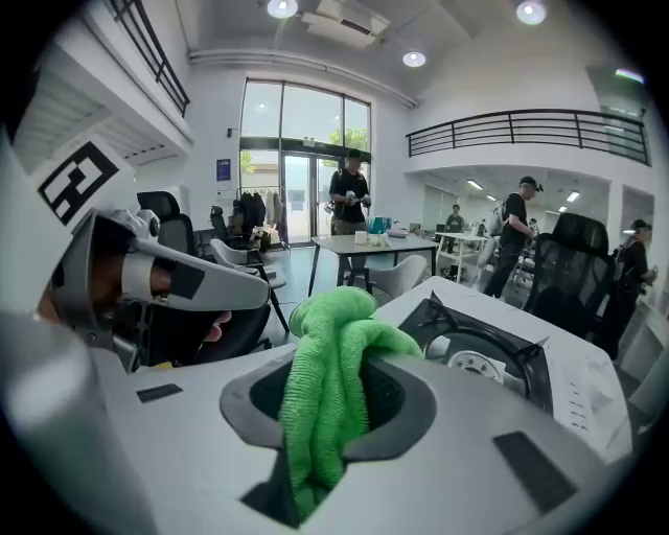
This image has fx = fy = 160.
Could you work out the distance between the cloth at (330, 382) and the spot at pixel (363, 144) in feet? A rough figure will do.
=> 17 ft.
Could you work out the distance between the spot at pixel (462, 155) and the spot at pixel (338, 243) in feet? A rough figure will do.
=> 13 ft.
Could you work out the distance between the spot at pixel (465, 178) and the spot at pixel (241, 199) in feet? A rough figure will do.
=> 19 ft.
Could you work out the distance between the spot at pixel (387, 211) and the spot at pixel (287, 331) in feet? A rough figure will do.
=> 14 ft.
How far away does the spot at pixel (387, 211) sit from the point where this was shot in feet? A rough figure will do.
=> 14 ft.
